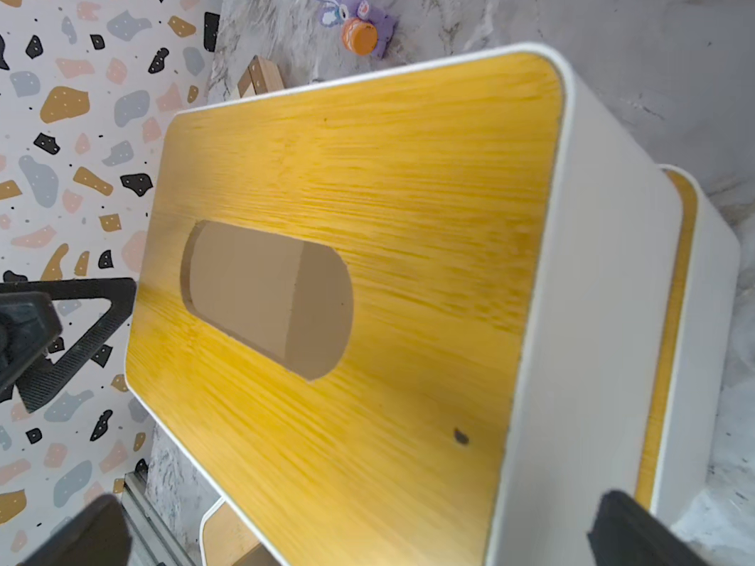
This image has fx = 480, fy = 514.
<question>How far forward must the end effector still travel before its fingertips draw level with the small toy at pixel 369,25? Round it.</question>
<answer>About 0.37 metres, forward only.</answer>
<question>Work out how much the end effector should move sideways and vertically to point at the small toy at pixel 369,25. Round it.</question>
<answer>It needs 0.00 metres right and 0.06 metres up.</answer>
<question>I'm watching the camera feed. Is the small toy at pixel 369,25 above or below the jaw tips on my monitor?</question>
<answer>In the photo, the small toy at pixel 369,25 is above the jaw tips.</answer>
